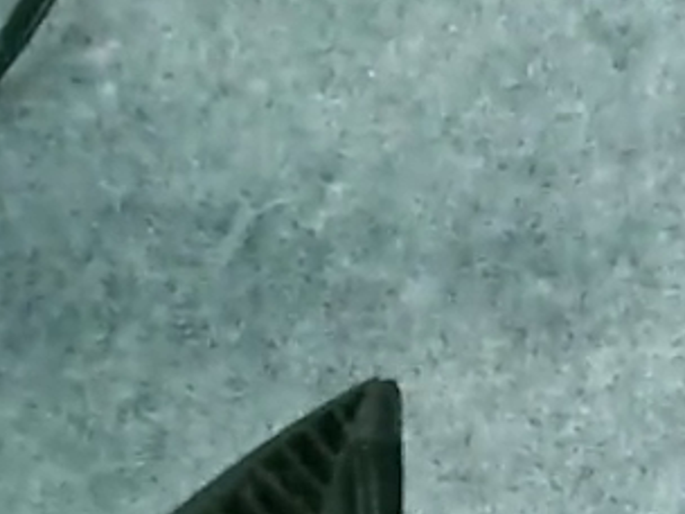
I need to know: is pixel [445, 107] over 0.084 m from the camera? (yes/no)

yes

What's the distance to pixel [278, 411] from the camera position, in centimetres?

17.8 cm

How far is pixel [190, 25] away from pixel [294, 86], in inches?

0.8 in

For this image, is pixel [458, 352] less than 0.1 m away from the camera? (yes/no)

no

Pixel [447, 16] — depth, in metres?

0.168 m

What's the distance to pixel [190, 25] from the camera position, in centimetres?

17.5 cm

